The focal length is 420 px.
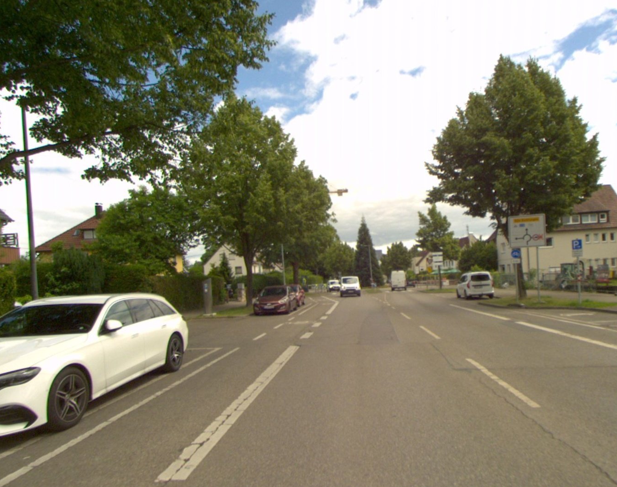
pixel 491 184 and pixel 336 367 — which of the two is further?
pixel 491 184

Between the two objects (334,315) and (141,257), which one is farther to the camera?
(141,257)

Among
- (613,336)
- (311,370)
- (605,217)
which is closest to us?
(311,370)

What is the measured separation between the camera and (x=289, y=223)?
81.2 ft

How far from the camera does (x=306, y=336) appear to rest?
1313cm

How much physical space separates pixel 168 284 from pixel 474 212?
1728 centimetres

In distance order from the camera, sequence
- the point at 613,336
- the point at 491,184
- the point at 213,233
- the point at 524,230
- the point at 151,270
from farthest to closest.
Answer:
the point at 213,233 > the point at 151,270 > the point at 491,184 > the point at 524,230 > the point at 613,336

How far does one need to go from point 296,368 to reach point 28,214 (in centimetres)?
732

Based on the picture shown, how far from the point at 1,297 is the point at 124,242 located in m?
9.77

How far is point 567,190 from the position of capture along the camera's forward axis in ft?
64.3

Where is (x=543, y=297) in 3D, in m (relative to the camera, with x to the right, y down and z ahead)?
(13.04, 2.91, 21.53)

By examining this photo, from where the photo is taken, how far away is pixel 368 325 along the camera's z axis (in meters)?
15.0

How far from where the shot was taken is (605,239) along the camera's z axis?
1892 inches

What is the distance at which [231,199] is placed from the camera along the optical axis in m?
23.5

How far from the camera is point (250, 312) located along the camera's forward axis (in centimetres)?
2347

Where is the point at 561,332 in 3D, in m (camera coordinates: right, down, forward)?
(6.81, 2.37, 10.27)

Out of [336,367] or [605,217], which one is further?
[605,217]

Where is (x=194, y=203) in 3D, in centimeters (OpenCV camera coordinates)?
(-587, -202, 2368)

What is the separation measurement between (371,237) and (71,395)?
2709 inches

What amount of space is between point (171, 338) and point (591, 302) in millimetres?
17639

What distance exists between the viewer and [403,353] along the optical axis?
28.7 feet

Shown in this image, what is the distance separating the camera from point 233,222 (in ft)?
77.7

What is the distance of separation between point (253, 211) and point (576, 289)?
67.8 ft
